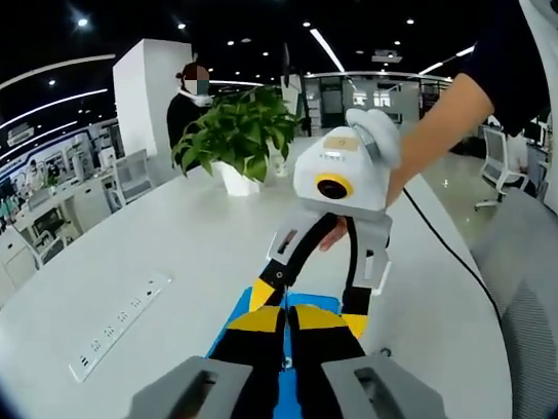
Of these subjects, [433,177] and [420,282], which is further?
[433,177]

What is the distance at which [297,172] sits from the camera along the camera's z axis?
161mm

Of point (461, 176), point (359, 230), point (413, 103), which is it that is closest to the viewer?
point (359, 230)

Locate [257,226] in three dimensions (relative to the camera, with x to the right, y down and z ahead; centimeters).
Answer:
(-5.0, 4.0, 51.5)

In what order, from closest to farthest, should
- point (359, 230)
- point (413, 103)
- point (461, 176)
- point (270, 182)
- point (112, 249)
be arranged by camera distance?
point (359, 230) < point (112, 249) < point (270, 182) < point (461, 176) < point (413, 103)

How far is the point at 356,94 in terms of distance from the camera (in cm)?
503.5

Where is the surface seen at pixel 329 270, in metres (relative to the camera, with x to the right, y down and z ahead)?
(0.086, 0.104, 0.351)

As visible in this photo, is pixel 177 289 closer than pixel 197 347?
No

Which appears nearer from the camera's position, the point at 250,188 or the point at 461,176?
the point at 250,188

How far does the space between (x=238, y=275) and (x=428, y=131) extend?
364 mm

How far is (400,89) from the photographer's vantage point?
4.555 meters

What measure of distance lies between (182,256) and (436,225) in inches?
22.92

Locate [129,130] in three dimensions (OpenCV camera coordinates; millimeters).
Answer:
(-2301, -1196, 2597)

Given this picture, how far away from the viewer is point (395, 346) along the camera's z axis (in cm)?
20.0

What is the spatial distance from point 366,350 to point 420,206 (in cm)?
43.0

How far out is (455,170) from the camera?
2.995 m

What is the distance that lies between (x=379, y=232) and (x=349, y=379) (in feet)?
0.462

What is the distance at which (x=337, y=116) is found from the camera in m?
5.382

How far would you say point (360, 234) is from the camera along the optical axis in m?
0.170

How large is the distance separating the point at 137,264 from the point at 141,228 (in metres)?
0.209

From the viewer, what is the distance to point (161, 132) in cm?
260.2

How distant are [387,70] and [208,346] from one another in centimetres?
646.3

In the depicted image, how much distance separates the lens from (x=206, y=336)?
0.254 m
